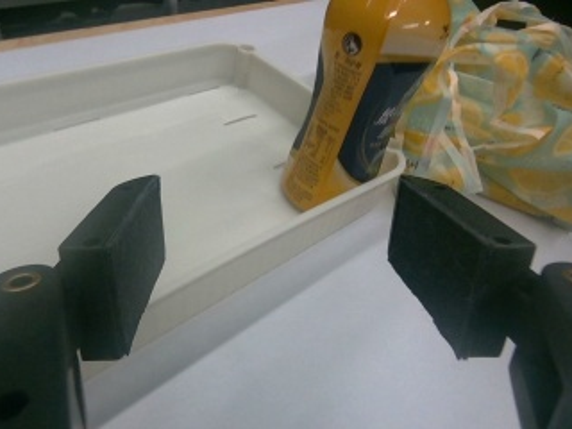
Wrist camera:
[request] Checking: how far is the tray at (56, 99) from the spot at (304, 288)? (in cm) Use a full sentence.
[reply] A straight line from the tray at (56, 99) to the spot at (304, 288) would be 22.2cm long.
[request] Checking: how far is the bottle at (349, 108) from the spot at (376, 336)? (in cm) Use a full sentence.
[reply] A straight line from the bottle at (349, 108) to the spot at (376, 336) would be 12.1cm long.
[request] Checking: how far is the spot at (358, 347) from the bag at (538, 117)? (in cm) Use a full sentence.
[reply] A straight line from the spot at (358, 347) to the bag at (538, 117) would be 20.7cm long.
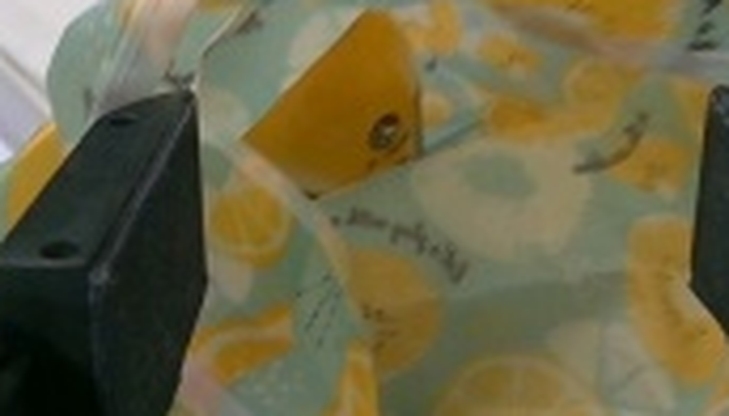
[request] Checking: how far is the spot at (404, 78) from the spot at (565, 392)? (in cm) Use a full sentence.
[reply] A straight line from the spot at (404, 78) to the spot at (565, 392) would be 9.0cm long.
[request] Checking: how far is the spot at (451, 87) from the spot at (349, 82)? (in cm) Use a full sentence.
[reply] A straight line from the spot at (451, 87) to the spot at (349, 82) would be 2.7cm long.
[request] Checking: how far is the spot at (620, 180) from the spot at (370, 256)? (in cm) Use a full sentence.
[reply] A straight line from the spot at (620, 180) to the spot at (370, 256) would be 6.8cm long.
